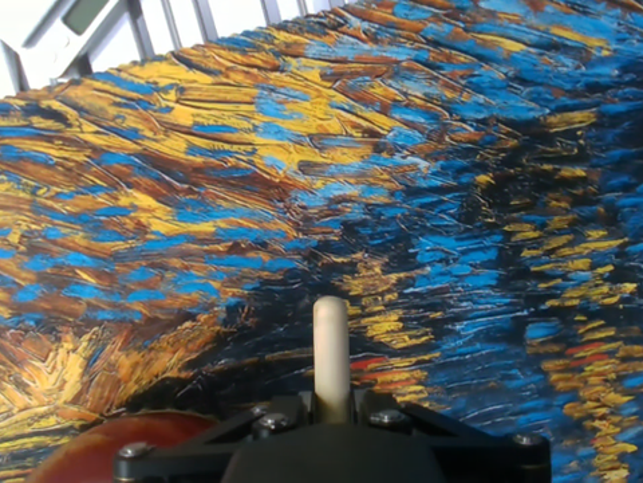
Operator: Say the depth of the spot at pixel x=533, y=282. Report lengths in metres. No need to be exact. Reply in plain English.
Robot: The spot at pixel x=533, y=282 sits about 0.39 meters away.
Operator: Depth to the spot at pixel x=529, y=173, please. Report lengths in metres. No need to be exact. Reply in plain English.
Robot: Estimated at 0.38 meters.
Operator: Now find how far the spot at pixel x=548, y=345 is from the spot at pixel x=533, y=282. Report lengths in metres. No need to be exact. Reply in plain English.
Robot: It comes to 0.04 meters.
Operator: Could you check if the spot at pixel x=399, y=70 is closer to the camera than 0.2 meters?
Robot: No
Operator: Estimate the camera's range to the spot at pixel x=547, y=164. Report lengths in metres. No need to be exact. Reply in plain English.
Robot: Close to 0.38 meters.
